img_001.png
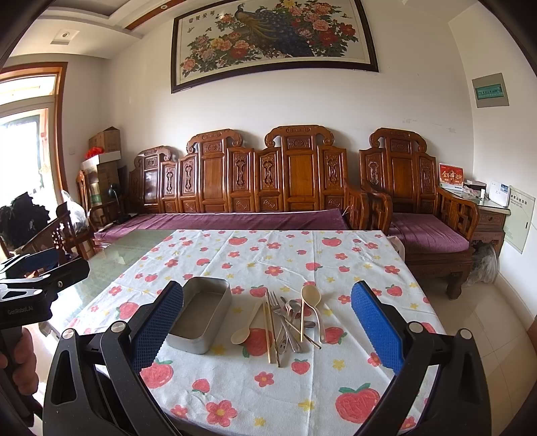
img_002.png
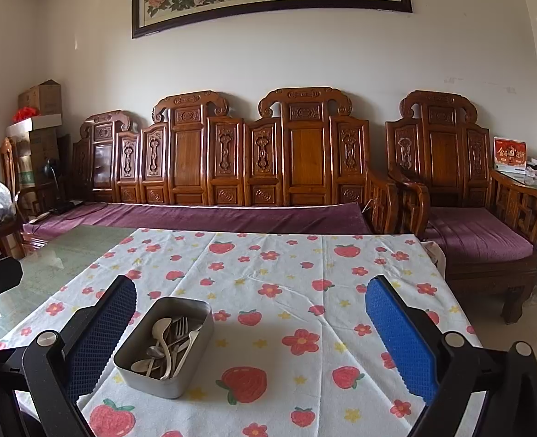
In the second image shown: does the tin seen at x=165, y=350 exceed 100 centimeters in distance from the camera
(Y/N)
N
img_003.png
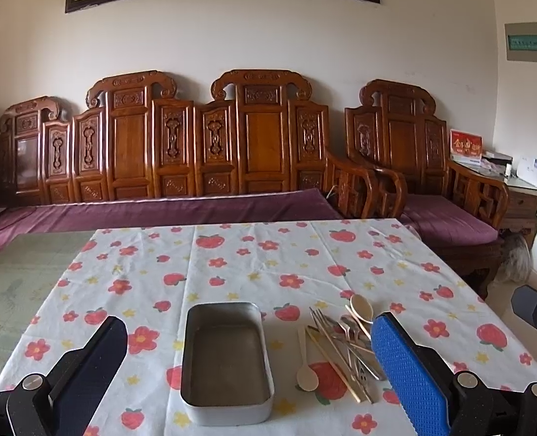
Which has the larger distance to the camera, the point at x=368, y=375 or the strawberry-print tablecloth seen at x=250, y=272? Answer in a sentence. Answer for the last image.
Out of the point at x=368, y=375 and the strawberry-print tablecloth seen at x=250, y=272, the one further from the camera is the strawberry-print tablecloth seen at x=250, y=272.
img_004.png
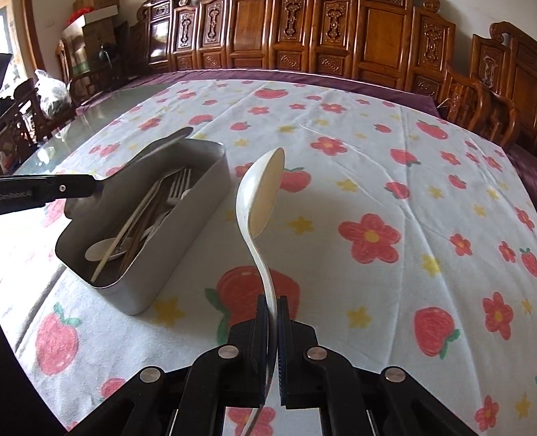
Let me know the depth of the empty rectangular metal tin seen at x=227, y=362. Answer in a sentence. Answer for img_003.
The estimated depth of the empty rectangular metal tin seen at x=227, y=362 from the camera is 43.9 centimeters.
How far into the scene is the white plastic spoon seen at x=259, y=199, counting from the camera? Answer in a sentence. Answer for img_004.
Relative to the camera, the white plastic spoon seen at x=259, y=199 sits at a depth of 14.2 centimeters.
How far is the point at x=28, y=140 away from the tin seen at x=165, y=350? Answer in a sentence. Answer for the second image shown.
The actual distance between the point at x=28, y=140 and the tin seen at x=165, y=350 is close to 199.1 centimeters.
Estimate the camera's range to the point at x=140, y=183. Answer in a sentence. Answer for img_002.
From the lens, the point at x=140, y=183 is about 171.7 centimeters away.
